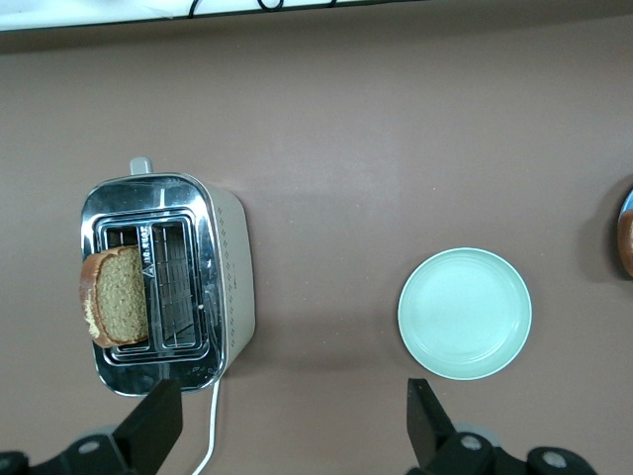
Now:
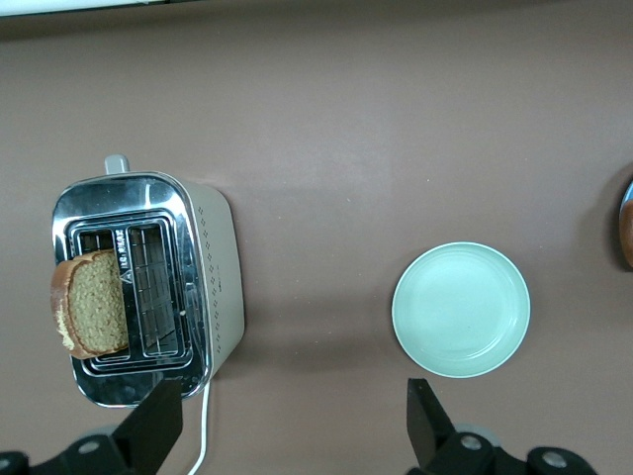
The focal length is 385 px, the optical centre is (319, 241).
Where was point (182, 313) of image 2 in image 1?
[200, 306]
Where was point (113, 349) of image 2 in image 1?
[133, 340]
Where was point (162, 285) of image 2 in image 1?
[180, 281]
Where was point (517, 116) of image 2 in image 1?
[520, 129]
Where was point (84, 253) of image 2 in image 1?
[110, 248]
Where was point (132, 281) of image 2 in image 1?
[153, 275]
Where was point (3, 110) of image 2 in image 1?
[32, 115]
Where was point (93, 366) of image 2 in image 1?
[113, 356]
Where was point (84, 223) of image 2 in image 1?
[111, 219]
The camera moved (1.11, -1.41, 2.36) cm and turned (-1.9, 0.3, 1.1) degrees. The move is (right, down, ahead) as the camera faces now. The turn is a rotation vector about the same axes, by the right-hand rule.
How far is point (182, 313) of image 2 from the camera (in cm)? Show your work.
Same point in image 1: (200, 306)
Lens distortion: small
With the camera's turn undone = (200, 306) rotated by (1.9, -0.3, -1.1) degrees = (200, 295)
Parallax in x = 200 - 182 = 18 px
Pixels from centre = 200 - 319 = -119 px
Depth = (focal length · move right - pixels from centre · move ahead) / parallax = (385 · 1.11 - (-119) · 2.36) / 18 = (427.35 - (-280.84)) / 18 = 708.19 / 18 = 39.3 cm
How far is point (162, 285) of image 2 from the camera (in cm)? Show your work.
Same point in image 1: (180, 281)
Lens distortion: small
With the camera's turn undone = (180, 281) rotated by (1.9, -0.3, -1.1) degrees = (179, 271)
Parallax in x = 179 - 162 = 17 px
Pixels from centre = 179 - 319 = -140 px
Depth = (focal length · move right - pixels from centre · move ahead) / parallax = (385 · 1.11 - (-140) · 2.36) / 17 = (427.35 - (-330.4)) / 17 = 757.75 / 17 = 44.6 cm
